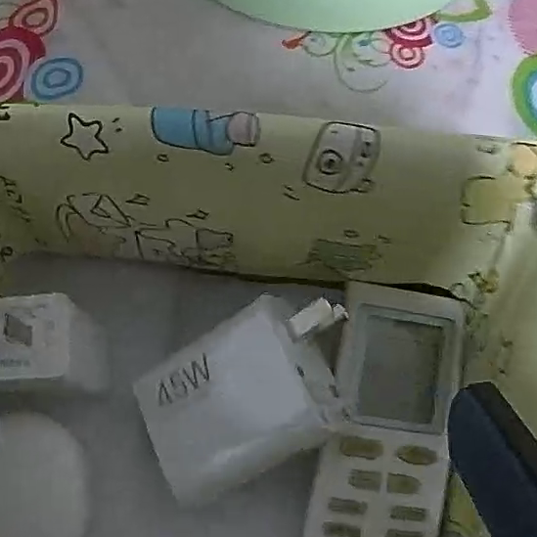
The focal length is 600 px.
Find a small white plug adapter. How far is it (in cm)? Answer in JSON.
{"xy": [30, 342], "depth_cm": 17.3}
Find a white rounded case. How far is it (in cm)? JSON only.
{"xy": [30, 489], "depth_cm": 18.0}
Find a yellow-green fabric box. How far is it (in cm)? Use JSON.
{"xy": [226, 181], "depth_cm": 15.8}
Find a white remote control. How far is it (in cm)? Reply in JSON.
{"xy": [373, 465], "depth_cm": 17.4}
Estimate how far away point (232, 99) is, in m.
0.27
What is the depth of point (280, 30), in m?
0.28
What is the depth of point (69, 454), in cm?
18.4
